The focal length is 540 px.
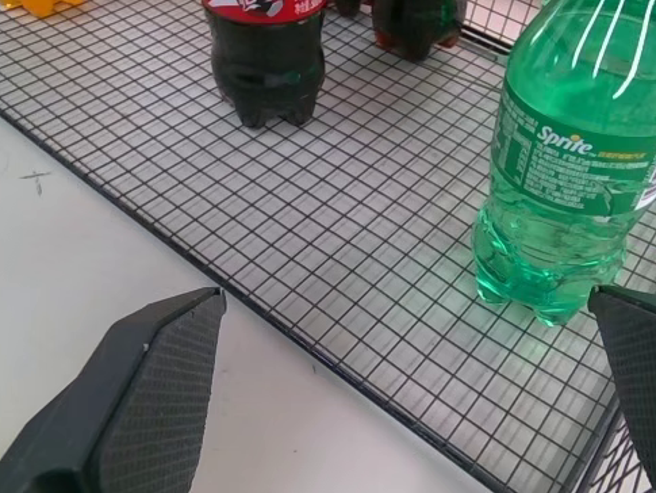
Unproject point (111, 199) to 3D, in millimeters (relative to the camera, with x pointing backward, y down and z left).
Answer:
(-271, -23, 106)

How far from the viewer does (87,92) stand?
12.89 inches

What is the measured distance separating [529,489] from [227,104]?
0.854ft

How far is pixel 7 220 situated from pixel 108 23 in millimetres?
183

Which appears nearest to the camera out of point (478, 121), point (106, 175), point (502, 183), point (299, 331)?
point (502, 183)

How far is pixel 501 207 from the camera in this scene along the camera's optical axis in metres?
0.21

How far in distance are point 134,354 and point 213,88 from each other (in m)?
0.29

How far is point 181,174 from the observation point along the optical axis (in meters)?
0.29

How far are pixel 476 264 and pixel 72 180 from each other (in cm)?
20.6

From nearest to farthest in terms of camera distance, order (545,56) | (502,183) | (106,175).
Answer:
(545,56) → (502,183) → (106,175)

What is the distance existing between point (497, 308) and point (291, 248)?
100 millimetres

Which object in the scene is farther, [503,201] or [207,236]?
[207,236]

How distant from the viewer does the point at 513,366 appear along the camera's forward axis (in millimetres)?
219

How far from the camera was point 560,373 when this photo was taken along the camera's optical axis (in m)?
0.22

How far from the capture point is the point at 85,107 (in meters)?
0.32

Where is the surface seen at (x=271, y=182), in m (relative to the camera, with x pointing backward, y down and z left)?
(-0.285, -0.034, 0.029)

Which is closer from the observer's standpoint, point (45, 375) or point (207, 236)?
point (45, 375)

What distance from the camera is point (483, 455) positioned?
194mm

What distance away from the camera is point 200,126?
0.31 metres

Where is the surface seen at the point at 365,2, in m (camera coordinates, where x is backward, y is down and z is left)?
(-0.395, -0.180, -0.028)

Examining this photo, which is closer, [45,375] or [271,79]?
[45,375]

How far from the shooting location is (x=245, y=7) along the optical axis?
25.4 centimetres

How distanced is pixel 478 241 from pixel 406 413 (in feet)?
0.27
